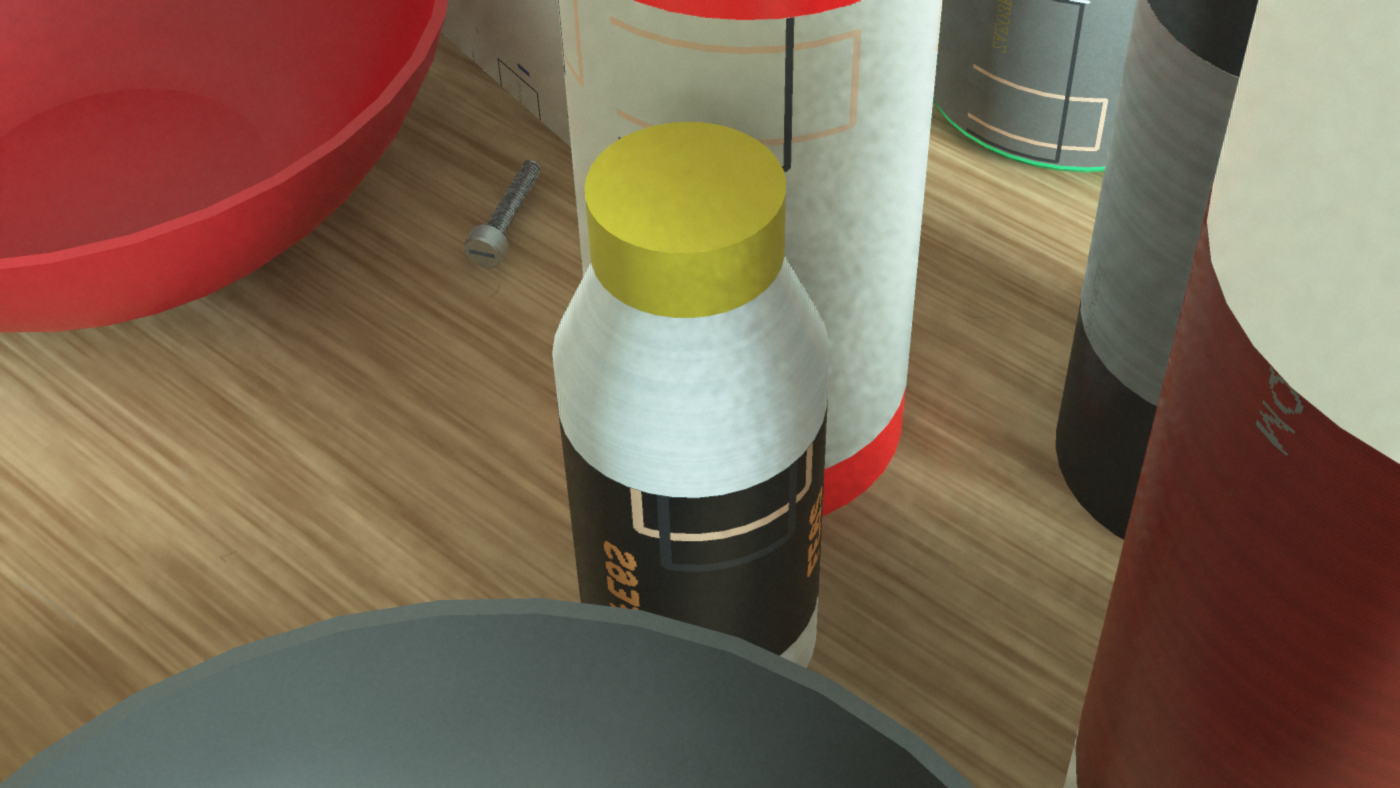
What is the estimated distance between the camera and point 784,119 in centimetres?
28.6

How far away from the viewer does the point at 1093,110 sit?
16.47 inches

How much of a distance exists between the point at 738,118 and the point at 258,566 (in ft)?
0.472

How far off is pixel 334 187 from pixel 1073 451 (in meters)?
0.162

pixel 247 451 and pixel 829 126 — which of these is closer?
pixel 829 126

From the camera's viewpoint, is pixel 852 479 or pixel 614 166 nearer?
pixel 614 166

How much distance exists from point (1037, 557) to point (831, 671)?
0.165 ft

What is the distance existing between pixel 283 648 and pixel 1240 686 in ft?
0.469

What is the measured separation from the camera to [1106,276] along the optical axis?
0.327 metres

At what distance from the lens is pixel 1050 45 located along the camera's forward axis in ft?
1.338

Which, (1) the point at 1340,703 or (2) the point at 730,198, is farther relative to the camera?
(2) the point at 730,198

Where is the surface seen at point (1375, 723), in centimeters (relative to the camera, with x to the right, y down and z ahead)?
(7.6, 3.7, 20.1)

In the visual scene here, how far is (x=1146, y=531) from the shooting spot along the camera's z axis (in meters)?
0.228

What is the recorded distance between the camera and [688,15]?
0.897ft

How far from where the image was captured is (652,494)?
283mm

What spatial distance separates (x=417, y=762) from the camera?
11.46 inches

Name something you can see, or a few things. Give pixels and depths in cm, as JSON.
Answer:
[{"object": "bottle", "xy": [695, 392], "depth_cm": 27.1}]

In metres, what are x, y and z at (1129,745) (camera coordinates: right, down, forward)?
(0.059, 0.049, 0.247)
